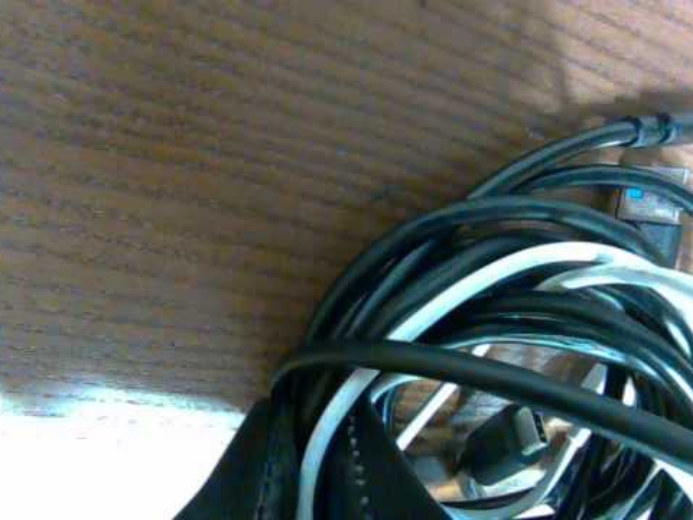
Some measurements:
the surface at [33, 221] distance from viewpoint: 7.3 centimetres
the surface at [75, 400] z-depth: 8.5 centimetres
camera range to the surface at [188, 90]: 7.6 centimetres
